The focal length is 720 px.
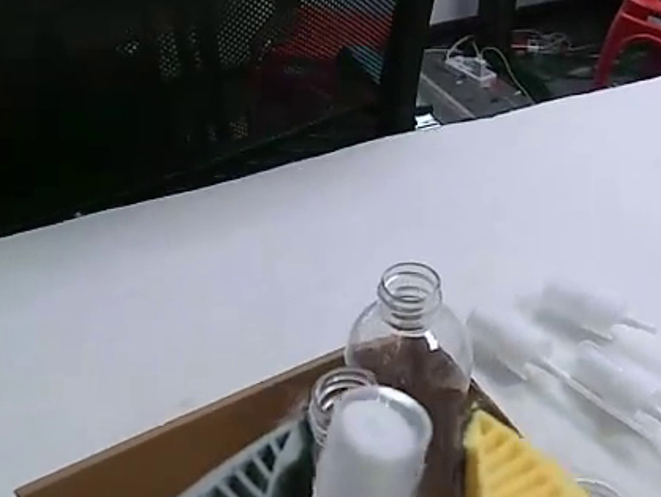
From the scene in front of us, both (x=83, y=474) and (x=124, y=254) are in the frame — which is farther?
(x=124, y=254)

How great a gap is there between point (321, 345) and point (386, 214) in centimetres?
11.9

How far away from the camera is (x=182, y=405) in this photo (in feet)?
1.20

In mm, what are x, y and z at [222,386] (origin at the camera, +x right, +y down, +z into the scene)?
(-57, 73, 373)

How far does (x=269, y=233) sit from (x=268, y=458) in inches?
13.74

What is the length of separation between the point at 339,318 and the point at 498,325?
91mm

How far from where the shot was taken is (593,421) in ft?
1.11

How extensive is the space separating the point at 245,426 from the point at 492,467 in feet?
0.63

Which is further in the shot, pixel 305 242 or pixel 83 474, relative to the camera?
pixel 305 242

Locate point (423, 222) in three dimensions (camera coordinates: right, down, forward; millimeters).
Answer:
(61, -17, 470)

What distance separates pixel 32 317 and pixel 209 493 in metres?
0.34

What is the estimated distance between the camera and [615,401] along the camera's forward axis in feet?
1.11

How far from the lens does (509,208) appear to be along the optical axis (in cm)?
47.8

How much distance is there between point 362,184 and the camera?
501 millimetres

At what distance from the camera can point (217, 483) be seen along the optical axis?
0.11 metres

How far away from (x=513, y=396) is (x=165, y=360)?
0.18 m

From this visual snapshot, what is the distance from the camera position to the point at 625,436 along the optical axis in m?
0.33

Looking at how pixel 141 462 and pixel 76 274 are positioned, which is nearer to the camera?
pixel 141 462

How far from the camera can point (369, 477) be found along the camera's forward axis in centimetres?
11.8

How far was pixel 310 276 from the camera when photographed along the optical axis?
43.5 centimetres

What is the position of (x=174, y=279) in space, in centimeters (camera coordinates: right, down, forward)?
(-9.3, 1.9, 43.1)
